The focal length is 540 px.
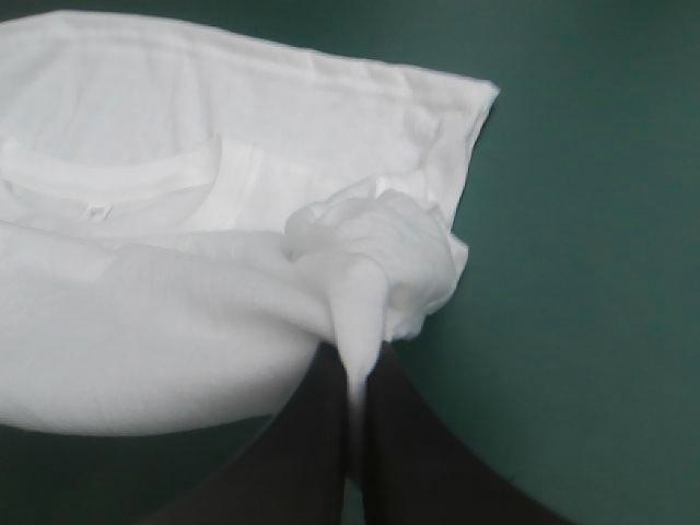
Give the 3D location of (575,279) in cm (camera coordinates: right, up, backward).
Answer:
(12.0, -2.2, -28.8)

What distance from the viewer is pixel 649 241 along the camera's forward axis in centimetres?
28.6

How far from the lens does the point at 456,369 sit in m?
0.29

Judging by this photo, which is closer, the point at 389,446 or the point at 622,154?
the point at 389,446

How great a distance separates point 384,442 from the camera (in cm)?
7.9

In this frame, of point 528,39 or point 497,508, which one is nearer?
point 497,508

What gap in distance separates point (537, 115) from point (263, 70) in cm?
17.1

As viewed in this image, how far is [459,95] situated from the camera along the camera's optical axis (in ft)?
1.03

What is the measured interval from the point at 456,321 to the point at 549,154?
0.353ft

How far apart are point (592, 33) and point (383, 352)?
0.934ft

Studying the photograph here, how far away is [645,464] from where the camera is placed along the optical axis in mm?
263

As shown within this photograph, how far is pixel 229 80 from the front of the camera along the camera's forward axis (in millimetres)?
349

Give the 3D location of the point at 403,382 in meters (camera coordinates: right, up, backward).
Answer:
(0.010, -0.026, -0.099)

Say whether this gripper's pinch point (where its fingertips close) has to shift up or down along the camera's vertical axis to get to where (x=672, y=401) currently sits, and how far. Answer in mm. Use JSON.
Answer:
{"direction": "down", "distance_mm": 49}

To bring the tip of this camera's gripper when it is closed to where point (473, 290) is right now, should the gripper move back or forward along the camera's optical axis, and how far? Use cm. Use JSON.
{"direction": "forward", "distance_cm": 17.3}

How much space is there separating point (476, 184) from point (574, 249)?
0.208 feet

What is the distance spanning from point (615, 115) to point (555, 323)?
12.2 cm

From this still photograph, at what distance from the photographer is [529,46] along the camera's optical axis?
322 millimetres

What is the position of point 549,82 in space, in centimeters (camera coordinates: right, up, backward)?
(11.6, 8.9, -31.5)

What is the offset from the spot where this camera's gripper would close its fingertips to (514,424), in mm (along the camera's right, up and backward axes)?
(83, -63, -154)

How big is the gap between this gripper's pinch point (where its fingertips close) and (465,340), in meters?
0.18

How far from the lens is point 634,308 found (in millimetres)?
280

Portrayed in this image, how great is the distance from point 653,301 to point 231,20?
30.5 cm

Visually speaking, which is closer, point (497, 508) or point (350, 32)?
point (497, 508)

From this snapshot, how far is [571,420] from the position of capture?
0.894 feet
